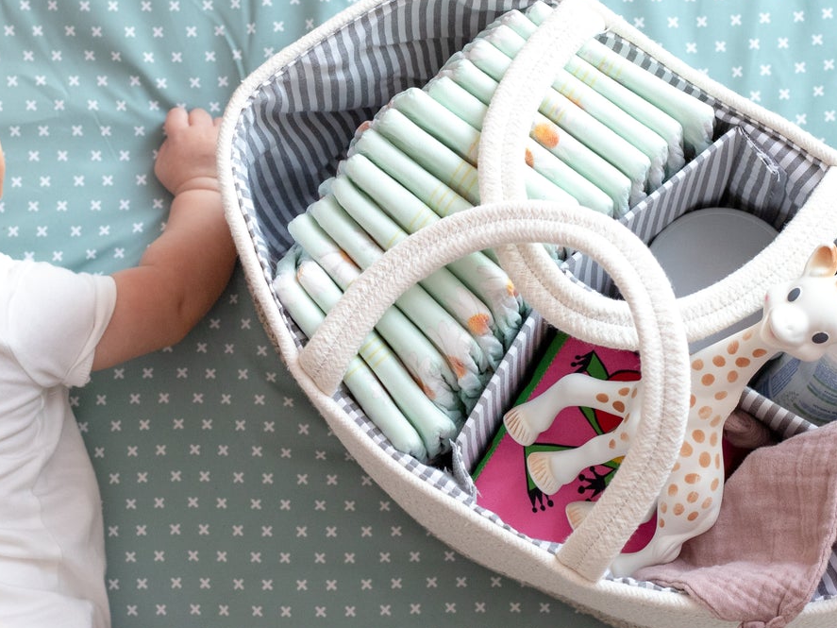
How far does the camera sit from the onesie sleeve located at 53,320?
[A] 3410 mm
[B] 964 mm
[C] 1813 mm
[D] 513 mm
B

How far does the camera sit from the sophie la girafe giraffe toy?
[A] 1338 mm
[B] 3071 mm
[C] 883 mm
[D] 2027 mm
C

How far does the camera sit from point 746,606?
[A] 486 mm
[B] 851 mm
B

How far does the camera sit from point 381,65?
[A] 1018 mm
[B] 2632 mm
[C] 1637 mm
A

